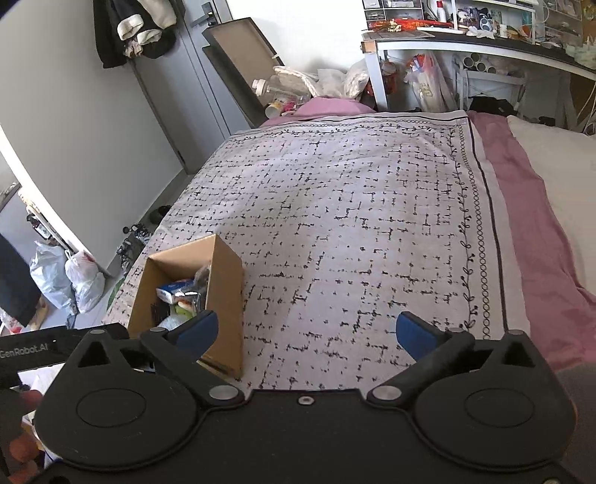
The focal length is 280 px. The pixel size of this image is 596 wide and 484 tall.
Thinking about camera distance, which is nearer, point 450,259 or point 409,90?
point 450,259

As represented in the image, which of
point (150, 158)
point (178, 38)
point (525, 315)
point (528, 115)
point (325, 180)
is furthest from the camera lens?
point (150, 158)

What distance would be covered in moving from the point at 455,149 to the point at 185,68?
1395 millimetres

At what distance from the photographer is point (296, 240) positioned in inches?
18.22

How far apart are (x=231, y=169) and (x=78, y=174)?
1031mm

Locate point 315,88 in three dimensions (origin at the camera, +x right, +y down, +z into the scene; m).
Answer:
(0.032, -0.538, 0.848)

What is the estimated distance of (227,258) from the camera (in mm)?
397

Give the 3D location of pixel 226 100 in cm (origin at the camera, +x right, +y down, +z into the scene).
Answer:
(-42.6, -77.6, 130.0)

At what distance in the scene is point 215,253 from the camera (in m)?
0.370

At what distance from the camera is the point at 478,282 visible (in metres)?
0.331

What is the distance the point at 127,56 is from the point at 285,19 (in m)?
0.864

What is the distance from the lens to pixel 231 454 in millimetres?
38

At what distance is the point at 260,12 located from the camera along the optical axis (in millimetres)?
890

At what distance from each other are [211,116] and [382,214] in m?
1.357

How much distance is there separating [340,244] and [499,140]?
463 millimetres

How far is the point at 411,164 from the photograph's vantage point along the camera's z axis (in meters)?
0.518

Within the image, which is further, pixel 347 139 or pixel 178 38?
pixel 178 38

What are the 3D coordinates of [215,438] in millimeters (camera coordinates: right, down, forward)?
(-17, 37, 42)

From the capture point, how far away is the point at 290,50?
1024 mm

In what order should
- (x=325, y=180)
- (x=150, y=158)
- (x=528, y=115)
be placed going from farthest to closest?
(x=150, y=158), (x=528, y=115), (x=325, y=180)

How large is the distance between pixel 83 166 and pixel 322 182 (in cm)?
131.3

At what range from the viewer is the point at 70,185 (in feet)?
3.258

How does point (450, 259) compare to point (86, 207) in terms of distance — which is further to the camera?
point (86, 207)
